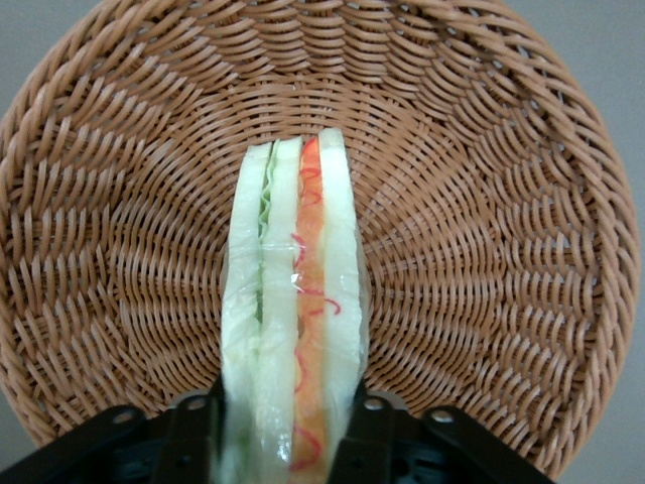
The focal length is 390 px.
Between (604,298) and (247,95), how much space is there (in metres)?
0.19

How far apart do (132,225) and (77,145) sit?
4.9 cm

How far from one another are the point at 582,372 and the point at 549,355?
1.6 cm

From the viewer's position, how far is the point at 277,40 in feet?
0.58

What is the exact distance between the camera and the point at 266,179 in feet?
0.53

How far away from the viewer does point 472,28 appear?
5.77 inches

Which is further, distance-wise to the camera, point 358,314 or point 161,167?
point 161,167

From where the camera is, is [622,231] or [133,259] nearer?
[622,231]

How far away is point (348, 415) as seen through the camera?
12.4 cm

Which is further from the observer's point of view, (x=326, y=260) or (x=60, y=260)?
(x=60, y=260)

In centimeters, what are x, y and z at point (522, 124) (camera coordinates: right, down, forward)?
(8.4, -5.2, 16.5)

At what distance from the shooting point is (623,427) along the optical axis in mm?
241

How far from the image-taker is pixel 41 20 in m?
0.20

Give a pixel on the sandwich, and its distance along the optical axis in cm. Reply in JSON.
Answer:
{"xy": [294, 334], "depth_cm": 13.3}

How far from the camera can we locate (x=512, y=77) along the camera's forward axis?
0.513 ft

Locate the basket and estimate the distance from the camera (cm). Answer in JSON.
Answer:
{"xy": [485, 252], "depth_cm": 20.8}

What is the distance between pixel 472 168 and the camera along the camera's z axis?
201mm

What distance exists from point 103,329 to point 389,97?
199mm

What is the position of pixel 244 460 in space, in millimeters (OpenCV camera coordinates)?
(-25, 66, 121)
